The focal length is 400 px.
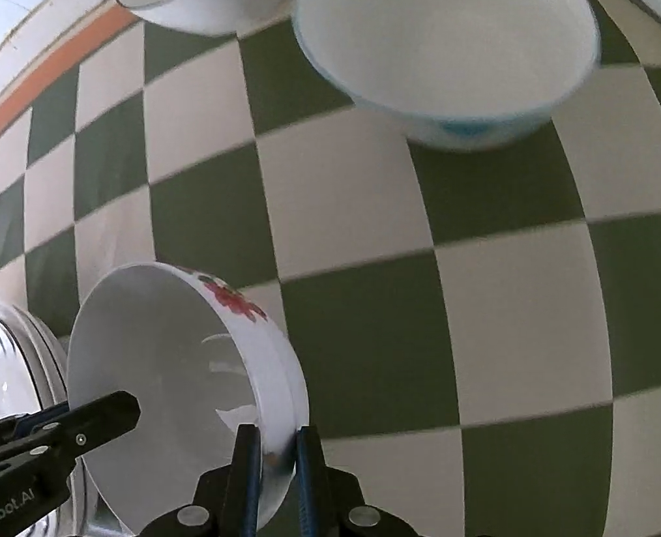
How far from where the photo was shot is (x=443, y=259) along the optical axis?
0.577 ft

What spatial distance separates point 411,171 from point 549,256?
7.4cm

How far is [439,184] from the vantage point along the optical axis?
0.180 m

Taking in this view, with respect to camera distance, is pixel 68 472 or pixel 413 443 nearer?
pixel 68 472

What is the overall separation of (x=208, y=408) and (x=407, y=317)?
9.6 centimetres

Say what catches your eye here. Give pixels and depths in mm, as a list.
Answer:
- green-and-cream checkered cloth (474, 316): 169 mm

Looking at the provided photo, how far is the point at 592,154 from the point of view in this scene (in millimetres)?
159

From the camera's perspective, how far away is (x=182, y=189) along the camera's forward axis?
22.1cm

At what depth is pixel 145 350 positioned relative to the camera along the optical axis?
0.518 feet

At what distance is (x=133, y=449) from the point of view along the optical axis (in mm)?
150

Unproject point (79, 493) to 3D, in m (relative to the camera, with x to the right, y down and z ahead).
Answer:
(-0.146, 0.128, 0.175)

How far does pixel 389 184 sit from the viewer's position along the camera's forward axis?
187mm

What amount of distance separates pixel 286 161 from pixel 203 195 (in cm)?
5.1

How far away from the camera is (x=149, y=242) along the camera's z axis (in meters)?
0.225

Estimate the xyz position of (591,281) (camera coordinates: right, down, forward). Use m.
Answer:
(0.118, 0.001, 0.155)

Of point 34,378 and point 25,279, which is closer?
point 34,378

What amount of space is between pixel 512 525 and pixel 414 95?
0.212m

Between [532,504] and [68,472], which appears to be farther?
[532,504]
